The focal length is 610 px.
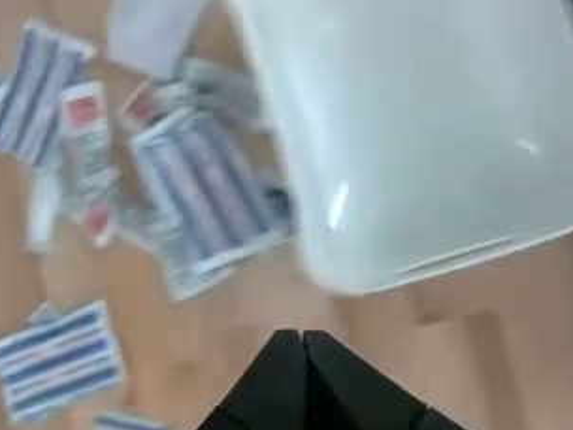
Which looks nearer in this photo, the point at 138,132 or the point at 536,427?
the point at 536,427

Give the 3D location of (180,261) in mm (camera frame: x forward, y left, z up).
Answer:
(358, 63, -27)

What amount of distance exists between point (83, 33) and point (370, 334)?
0.254 m

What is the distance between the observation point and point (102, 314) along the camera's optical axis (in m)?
0.374

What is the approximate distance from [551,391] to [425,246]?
0.102 m

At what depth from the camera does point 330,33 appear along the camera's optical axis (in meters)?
0.359

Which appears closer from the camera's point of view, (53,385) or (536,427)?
(536,427)

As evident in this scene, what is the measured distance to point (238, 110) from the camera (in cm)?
36.2

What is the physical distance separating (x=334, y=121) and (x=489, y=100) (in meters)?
0.083

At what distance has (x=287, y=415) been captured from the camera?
0.073m

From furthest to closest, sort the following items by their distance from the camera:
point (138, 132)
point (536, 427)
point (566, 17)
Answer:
1. point (138, 132)
2. point (536, 427)
3. point (566, 17)

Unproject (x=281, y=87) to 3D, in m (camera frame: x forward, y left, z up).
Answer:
(0.362, 0.003, 0.073)

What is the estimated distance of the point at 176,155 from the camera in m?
0.356

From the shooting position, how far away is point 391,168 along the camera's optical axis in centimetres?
34.9

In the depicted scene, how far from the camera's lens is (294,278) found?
355 mm

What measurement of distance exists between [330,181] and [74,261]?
0.167 meters

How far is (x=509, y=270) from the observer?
0.337 meters

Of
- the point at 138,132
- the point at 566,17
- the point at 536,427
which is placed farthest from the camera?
the point at 138,132

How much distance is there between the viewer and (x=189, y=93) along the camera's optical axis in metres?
0.364

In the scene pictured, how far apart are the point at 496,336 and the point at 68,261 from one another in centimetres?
25.8

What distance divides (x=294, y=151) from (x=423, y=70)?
0.270 ft

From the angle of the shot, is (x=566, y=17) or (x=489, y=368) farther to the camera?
(x=489, y=368)

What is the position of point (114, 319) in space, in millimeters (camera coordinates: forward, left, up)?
(373, 107, -65)
